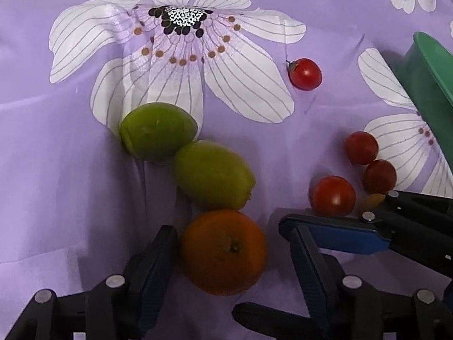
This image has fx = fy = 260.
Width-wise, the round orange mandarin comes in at 0.039 meters.
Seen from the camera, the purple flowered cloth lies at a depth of 0.108 meters.
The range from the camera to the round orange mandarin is 0.104 meters.
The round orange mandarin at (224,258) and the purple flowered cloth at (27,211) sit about 0.113 meters from each other.
